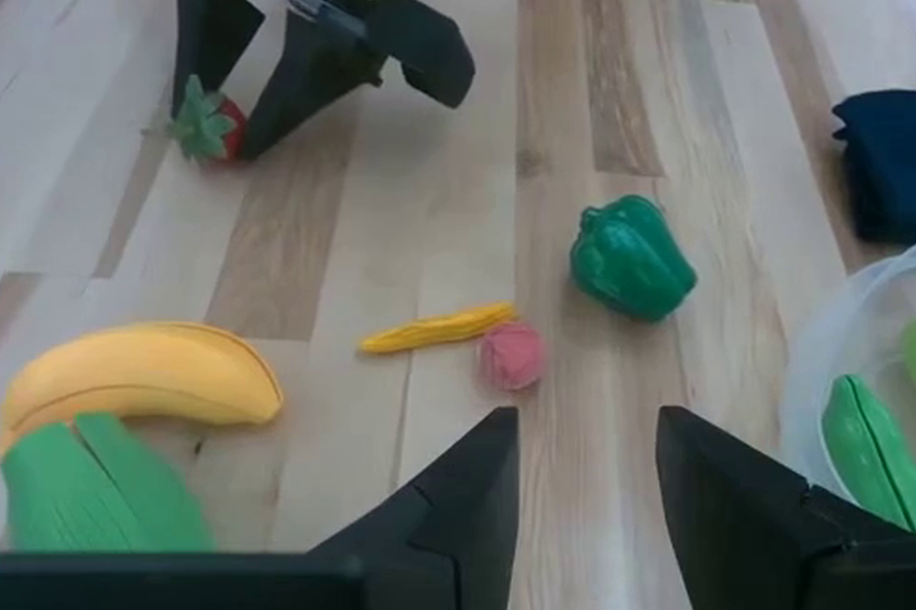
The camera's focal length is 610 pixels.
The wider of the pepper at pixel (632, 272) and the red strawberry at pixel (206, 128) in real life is the pepper.
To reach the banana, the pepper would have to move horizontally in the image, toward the left.
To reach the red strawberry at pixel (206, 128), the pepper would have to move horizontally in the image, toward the left.
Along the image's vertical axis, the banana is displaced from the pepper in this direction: down.
